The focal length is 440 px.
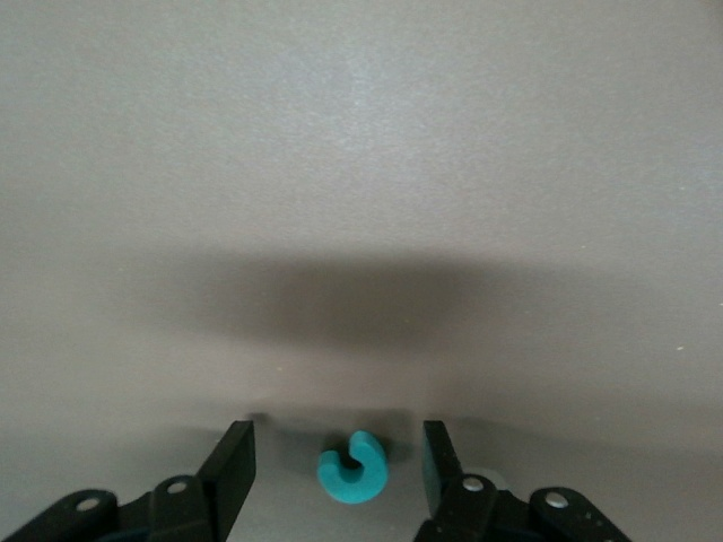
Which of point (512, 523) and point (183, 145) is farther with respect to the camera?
point (183, 145)

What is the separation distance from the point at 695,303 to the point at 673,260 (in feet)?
0.06

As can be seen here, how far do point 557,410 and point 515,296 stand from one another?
0.05 m

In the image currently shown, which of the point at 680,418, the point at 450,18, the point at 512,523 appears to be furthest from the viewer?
the point at 680,418

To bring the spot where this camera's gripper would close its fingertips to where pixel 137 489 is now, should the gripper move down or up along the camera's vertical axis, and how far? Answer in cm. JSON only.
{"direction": "down", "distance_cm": 2.0}

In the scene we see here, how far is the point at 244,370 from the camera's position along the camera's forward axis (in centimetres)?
15.9

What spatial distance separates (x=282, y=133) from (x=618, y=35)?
114 millimetres

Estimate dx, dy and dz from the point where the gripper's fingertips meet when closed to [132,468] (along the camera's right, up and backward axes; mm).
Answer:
(-78, -11, -1)

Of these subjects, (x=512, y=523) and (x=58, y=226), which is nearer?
(x=512, y=523)

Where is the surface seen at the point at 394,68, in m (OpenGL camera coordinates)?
(0.010, 0.068, -0.142)

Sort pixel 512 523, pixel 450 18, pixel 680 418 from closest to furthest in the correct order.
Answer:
pixel 512 523
pixel 450 18
pixel 680 418

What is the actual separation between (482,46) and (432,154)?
0.123 ft

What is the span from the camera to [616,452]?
164 mm

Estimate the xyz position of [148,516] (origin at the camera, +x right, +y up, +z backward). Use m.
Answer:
(-0.053, -0.059, -0.107)

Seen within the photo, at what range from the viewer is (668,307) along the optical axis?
155 mm

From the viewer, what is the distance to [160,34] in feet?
0.46

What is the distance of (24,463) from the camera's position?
0.17m

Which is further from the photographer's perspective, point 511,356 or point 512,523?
point 511,356

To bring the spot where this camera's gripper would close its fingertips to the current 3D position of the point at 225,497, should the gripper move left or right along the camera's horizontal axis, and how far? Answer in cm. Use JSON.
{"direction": "left", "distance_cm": 3.0}

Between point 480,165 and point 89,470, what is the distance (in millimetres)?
183

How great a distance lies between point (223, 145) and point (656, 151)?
146mm

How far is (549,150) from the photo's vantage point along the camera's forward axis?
146mm

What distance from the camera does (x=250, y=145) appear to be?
146mm

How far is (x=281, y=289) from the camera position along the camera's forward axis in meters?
0.15

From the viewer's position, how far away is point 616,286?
0.15 meters

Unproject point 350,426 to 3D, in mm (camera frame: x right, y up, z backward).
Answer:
(-5, -56, -163)

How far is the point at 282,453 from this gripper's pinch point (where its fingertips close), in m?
0.02
